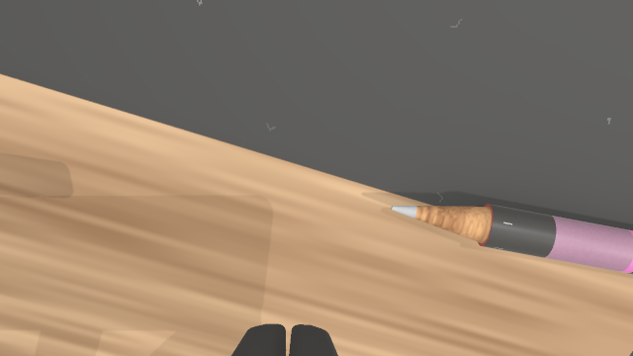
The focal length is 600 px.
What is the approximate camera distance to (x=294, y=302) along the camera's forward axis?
0.504 feet

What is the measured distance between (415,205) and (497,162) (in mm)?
21

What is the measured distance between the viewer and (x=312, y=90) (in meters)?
0.130

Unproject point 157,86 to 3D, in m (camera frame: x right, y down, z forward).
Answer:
(-0.035, -0.020, 0.131)

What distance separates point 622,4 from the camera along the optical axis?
4.71 inches

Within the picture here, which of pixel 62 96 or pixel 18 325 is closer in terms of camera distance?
pixel 62 96

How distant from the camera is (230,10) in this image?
123 mm

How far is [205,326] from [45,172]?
0.056 metres

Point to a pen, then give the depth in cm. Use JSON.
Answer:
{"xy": [533, 233], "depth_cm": 13.2}

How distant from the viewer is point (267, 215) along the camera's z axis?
5.63 inches

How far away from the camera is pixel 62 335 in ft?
0.530

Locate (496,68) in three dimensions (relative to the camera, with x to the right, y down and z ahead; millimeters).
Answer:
(38, -23, 126)

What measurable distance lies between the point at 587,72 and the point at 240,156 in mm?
77

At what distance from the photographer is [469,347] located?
0.158 m

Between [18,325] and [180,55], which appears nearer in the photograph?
[180,55]

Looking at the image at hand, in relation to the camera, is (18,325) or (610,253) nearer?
(610,253)

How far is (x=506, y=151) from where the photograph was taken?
134 mm

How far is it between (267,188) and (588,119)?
73 mm
